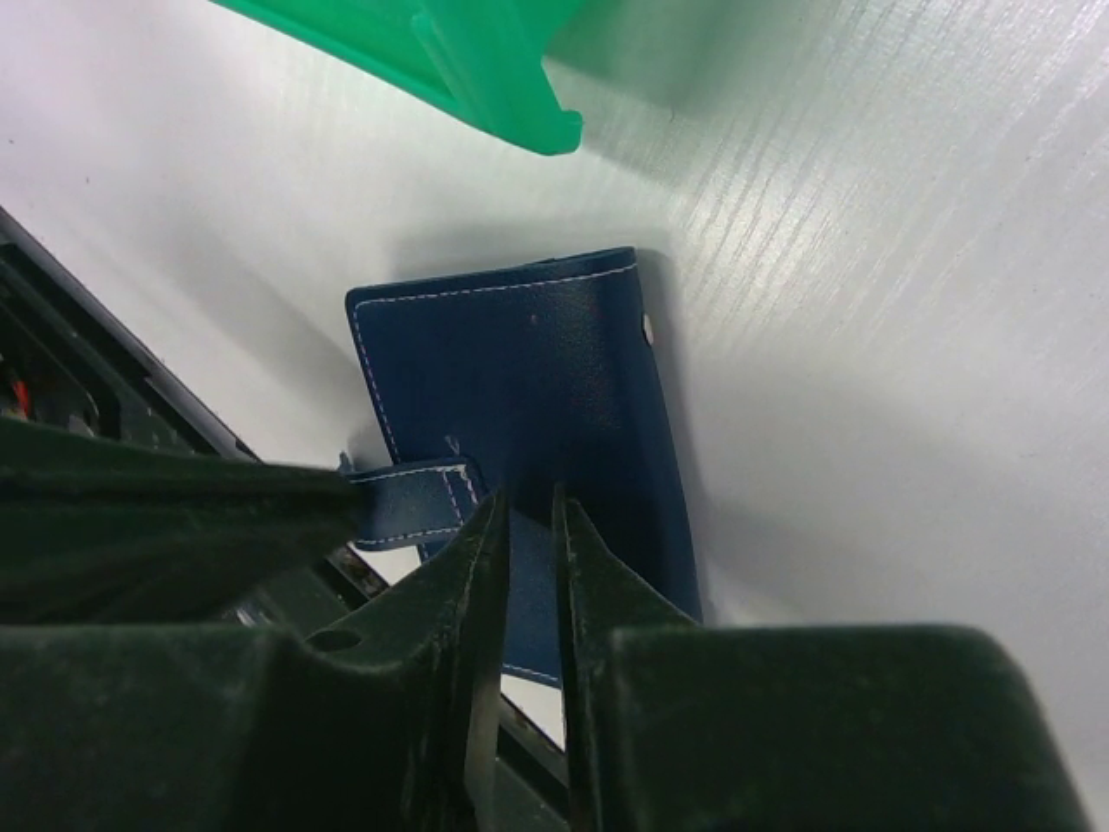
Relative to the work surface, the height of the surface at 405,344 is 2 centimeters.
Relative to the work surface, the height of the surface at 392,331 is 2 centimeters.
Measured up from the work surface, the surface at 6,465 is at 9 centimeters.
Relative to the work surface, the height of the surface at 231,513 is 6 centimeters.
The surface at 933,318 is 0 centimeters above the work surface.
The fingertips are 2 centimeters off the work surface.
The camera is 12 centimeters above the work surface.
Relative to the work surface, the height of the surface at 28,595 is 9 centimeters.
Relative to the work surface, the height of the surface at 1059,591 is 0 centimeters.
